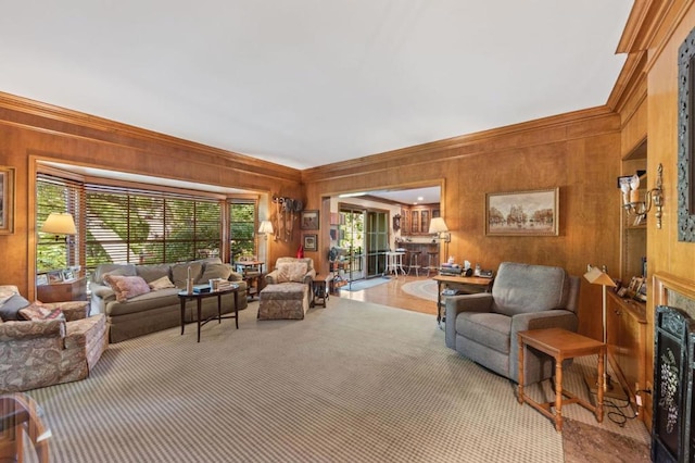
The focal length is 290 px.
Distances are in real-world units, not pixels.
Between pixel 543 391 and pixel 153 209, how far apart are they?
20.7 ft

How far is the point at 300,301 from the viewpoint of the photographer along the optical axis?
4.48 meters

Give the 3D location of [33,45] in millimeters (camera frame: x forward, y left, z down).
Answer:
(2244, 2440, -1445)

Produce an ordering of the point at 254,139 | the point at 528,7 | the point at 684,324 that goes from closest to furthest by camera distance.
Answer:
the point at 684,324 < the point at 528,7 < the point at 254,139

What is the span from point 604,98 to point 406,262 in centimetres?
767

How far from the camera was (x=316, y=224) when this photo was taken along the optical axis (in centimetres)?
646

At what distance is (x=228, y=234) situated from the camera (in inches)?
246

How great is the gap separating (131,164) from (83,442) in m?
3.51

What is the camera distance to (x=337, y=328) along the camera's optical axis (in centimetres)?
408

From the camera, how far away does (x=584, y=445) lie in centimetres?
185

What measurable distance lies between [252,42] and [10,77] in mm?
2530

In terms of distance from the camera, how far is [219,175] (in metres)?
5.17

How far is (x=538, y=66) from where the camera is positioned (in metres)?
2.53

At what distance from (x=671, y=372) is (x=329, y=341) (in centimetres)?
289

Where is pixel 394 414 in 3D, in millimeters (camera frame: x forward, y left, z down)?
(2148, -351, 1360)

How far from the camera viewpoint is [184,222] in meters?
5.77

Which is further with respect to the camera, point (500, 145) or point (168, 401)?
point (500, 145)

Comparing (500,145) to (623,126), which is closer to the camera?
(623,126)

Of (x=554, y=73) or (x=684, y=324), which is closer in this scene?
(x=684, y=324)

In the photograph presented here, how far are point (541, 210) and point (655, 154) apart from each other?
1872mm

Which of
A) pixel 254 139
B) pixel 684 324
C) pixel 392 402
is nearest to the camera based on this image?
pixel 684 324

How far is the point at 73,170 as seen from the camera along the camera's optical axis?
4.20m

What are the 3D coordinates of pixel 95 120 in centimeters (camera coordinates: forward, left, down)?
(370, 323, -142)
